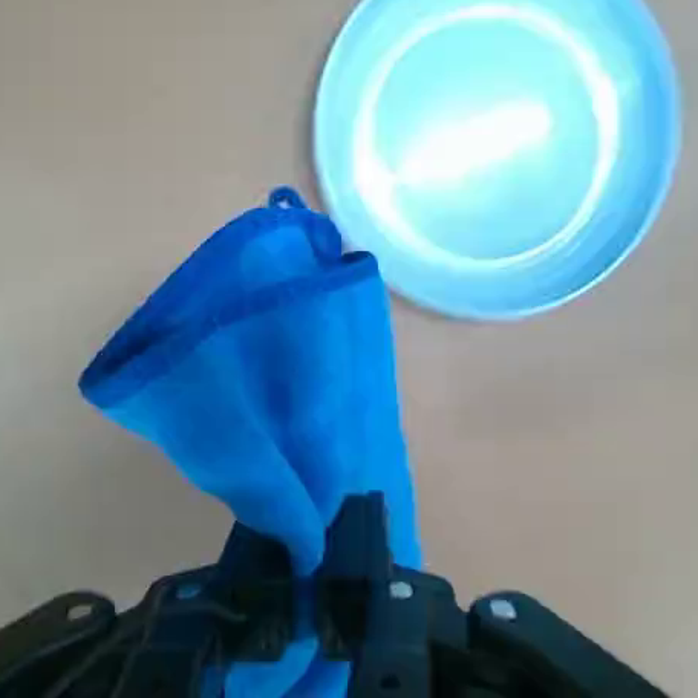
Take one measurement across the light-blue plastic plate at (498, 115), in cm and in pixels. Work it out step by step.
Actual span ≈ 19.9 cm
Edges: (314, 140), (678, 140)
Span in the image = 678 - 314 = 364 px
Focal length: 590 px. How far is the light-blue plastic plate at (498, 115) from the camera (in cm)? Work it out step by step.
Depth = focal length × actual span / span in the image = 590 × 19.9 / 364 = 32.3 cm
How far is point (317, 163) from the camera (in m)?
0.312
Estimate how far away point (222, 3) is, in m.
0.315
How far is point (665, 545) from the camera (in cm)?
39.0
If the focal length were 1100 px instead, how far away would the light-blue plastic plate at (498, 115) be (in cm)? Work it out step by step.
Depth = focal length × actual span / span in the image = 1100 × 19.9 / 364 = 60.1 cm
